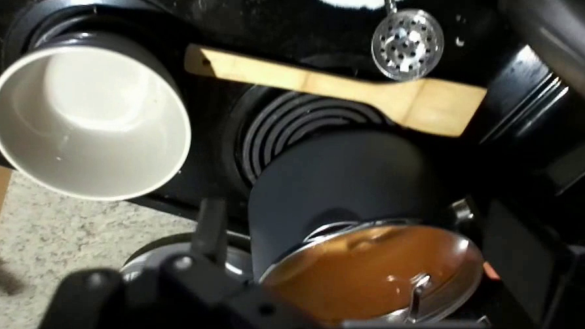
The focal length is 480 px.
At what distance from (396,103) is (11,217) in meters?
0.510

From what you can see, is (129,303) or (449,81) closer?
(129,303)

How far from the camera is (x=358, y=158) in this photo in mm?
458

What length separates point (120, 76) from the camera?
1.417ft

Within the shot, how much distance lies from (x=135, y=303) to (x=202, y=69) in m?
0.353

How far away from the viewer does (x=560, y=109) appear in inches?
19.99

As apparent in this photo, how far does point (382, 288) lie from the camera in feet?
1.837

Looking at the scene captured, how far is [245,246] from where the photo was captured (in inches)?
26.85

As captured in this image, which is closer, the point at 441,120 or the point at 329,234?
the point at 329,234

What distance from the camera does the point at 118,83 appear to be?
43.6 cm

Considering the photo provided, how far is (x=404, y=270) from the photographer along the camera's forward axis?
55.4 centimetres

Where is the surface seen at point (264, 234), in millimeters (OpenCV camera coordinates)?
(-27, 67, 461)

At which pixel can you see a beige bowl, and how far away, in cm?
(90,122), 45.8 cm

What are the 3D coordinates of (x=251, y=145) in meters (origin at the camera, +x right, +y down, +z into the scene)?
(-0.045, -0.021, 0.514)

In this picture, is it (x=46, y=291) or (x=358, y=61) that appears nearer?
(x=358, y=61)

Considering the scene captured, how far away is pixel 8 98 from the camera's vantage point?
371 millimetres

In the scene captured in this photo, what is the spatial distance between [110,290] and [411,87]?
1.369 feet

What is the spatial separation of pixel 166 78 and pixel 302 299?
0.306 metres

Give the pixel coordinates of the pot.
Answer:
(346,180)
